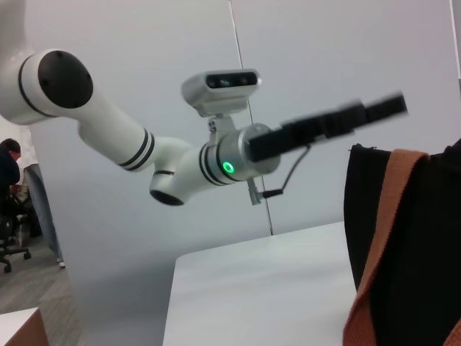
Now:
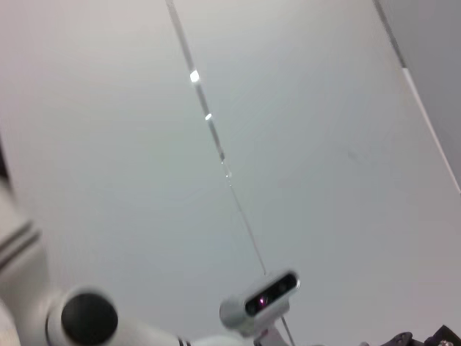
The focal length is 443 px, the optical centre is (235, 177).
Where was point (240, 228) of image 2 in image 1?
[228, 54]
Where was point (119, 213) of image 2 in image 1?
[101, 16]
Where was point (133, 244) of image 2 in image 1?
[114, 52]
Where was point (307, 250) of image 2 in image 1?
[291, 87]
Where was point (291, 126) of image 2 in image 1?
out of view
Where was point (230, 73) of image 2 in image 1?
out of view
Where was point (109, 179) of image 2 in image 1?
out of view
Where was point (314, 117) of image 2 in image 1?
out of view
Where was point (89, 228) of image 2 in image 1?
[68, 27]
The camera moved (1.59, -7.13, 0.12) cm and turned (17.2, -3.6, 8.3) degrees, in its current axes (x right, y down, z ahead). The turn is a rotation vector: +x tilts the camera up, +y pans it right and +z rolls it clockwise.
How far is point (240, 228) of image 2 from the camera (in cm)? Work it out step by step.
Match in image 1: (228, 54)
Lens distortion: small
Corrected for the turn = (228, 54) rotated by (-17.2, 3.6, -8.3) degrees = (248, 190)
Parallax in y = 190 - 228 = -38 px
Pixels from centre = 190 - 177 = 13 px
Depth = (focal length × move down - pixels from centre × move ahead) / parallax = (443 × (-7.13) - 13 × 0.12) / (-38) = (-3158.59 - 1.56) / (-38) = -3160.15 / (-38) = 83.2 cm
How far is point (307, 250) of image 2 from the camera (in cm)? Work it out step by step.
Match in image 1: (291, 87)
Lens distortion: small
Corrected for the turn = (291, 87) rotated by (-17.2, 3.6, -8.3) degrees = (314, 212)
Parallax in y = 212 - 250 = -38 px
Pixels from centre = 212 - 177 = 35 px
Depth = (focal length × move down - pixels from centre × move ahead) / parallax = (443 × (-7.13) - 35 × 0.12) / (-38) = (-3158.59 - 4.2) / (-38) = -3162.79 / (-38) = 83.2 cm
